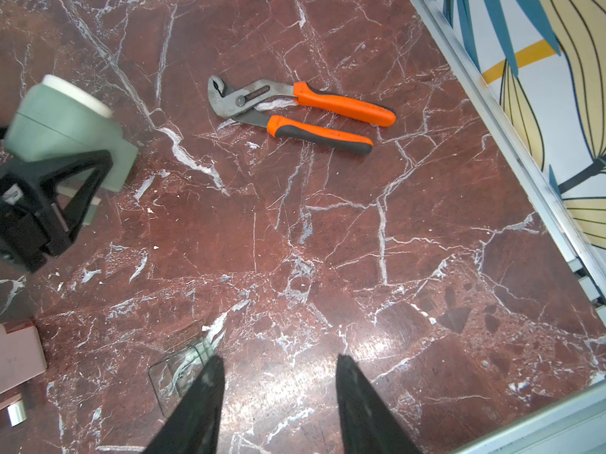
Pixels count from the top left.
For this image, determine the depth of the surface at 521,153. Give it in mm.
330 millimeters
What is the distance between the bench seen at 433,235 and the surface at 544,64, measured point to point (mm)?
189 millimeters
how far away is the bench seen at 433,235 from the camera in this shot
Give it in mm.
277 millimeters
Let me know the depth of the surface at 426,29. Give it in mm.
291 millimeters
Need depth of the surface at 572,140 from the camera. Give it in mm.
287 millimeters
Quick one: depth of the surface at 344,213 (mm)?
278 millimeters
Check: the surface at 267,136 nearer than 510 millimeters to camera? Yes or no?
yes
